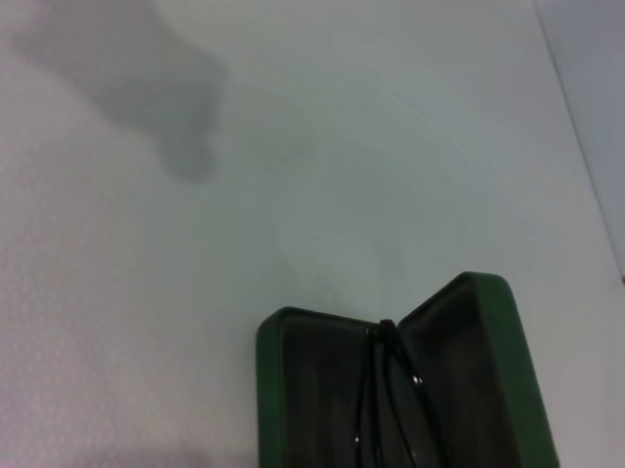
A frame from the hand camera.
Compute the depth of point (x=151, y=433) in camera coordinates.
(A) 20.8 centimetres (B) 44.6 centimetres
A
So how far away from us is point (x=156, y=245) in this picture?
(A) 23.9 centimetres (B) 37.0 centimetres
A
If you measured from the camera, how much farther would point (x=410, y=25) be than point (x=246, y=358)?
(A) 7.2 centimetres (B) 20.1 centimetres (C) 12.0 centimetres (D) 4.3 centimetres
B
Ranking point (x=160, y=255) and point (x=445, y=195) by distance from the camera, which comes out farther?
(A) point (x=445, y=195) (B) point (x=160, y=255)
A
